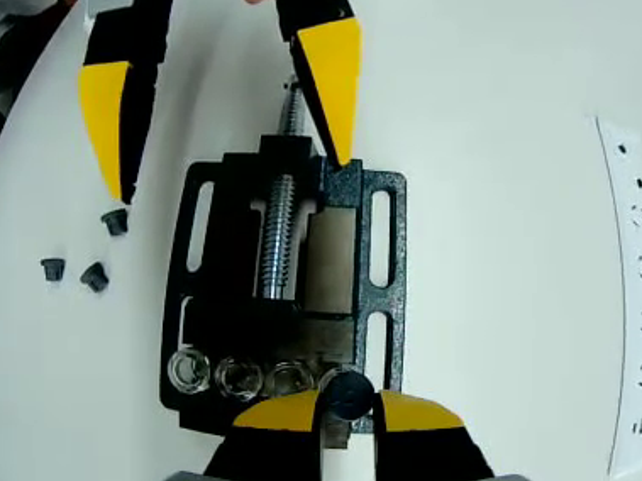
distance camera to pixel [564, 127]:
22 centimeters
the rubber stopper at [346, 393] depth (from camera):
12 centimeters
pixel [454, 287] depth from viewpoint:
20 centimeters
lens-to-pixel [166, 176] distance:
22 centimeters
